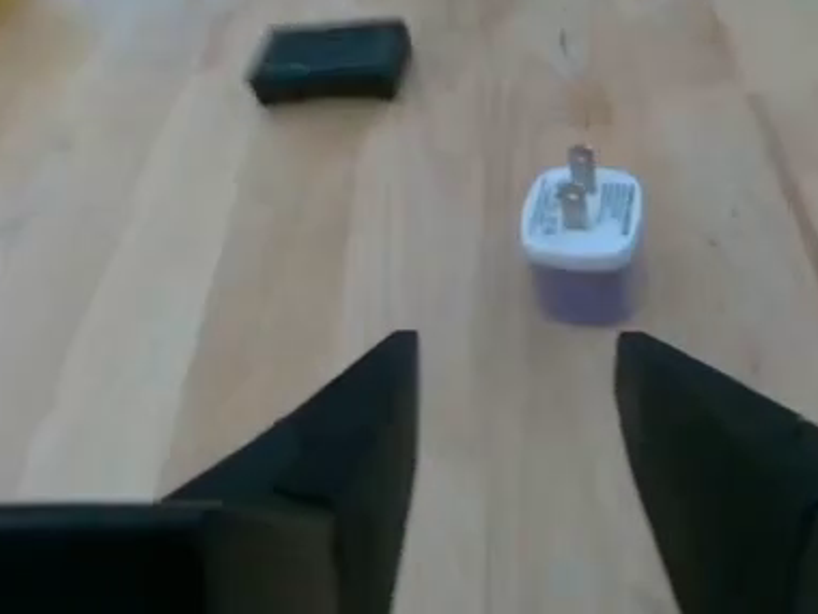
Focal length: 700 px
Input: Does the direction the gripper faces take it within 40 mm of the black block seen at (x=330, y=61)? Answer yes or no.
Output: No.
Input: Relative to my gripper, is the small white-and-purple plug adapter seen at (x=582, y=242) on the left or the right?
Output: Right.
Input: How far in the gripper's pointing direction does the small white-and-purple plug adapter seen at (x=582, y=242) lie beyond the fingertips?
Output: 66 mm.
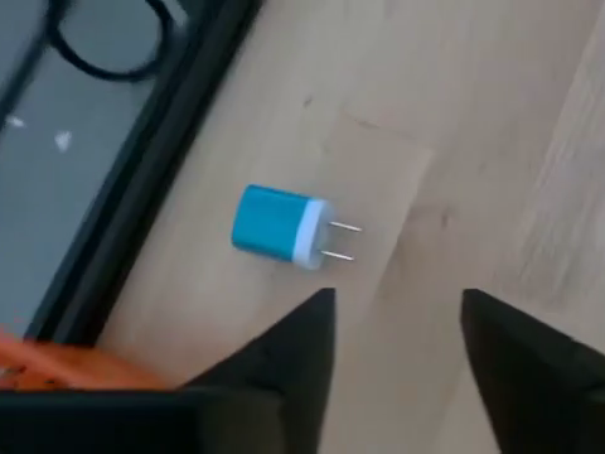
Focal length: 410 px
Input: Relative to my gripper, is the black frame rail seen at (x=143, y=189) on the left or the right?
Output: Left.
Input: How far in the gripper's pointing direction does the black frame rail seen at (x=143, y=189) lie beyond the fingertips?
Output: 82 mm.
